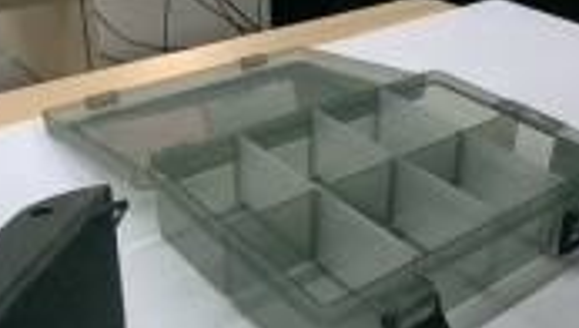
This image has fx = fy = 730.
Going straight from the point at (416, 262) to the box at (379, 189) covers 7.7 cm.
Weighing the point at (262, 128) against the point at (503, 259) for camera distance, the nearer is the point at (503, 259).
The distance from the point at (249, 242) to the point at (503, 259) is 11.6 cm.
Along the camera's viewing axis, the box at (379, 189) is 34.3 cm out.
In camera coordinates, the point at (249, 242) has a depth of 28.5 cm.
